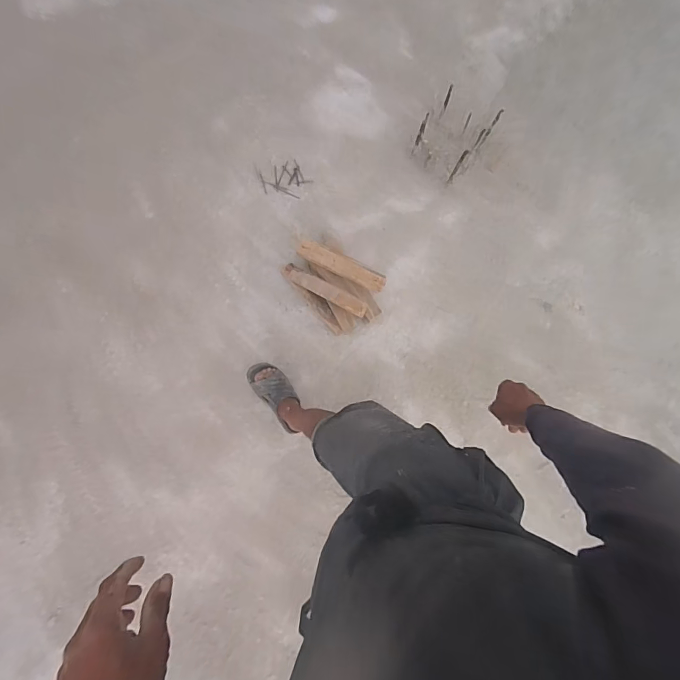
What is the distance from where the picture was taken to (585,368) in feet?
4.969

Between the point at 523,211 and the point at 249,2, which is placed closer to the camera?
the point at 523,211

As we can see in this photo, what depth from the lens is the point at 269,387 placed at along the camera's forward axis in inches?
55.82

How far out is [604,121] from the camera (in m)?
1.609

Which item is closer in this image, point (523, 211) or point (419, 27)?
point (523, 211)

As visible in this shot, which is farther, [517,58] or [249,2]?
[249,2]

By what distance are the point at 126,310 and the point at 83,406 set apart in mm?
392

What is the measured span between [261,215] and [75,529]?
135.0 centimetres

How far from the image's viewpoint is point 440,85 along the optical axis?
161.2 cm

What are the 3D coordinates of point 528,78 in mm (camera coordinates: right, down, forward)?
(797, -1107, 1649)

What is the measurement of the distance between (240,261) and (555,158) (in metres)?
1.353

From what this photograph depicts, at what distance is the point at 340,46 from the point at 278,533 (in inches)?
78.62

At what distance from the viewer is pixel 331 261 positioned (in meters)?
1.428

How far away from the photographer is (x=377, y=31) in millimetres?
1701

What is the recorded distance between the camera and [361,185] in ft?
5.291

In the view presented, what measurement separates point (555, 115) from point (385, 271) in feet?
3.283

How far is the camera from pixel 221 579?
1.523 meters

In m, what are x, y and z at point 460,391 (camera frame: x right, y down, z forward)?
(0.451, 0.191, 1.503)

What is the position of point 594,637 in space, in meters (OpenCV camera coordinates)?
(0.144, 0.167, 0.230)

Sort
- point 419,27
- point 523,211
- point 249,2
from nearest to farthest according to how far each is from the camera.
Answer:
1. point 523,211
2. point 419,27
3. point 249,2

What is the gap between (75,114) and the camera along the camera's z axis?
1756 mm

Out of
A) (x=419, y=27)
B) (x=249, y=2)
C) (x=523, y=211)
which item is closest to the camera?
(x=523, y=211)

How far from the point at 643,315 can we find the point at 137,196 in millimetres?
2009
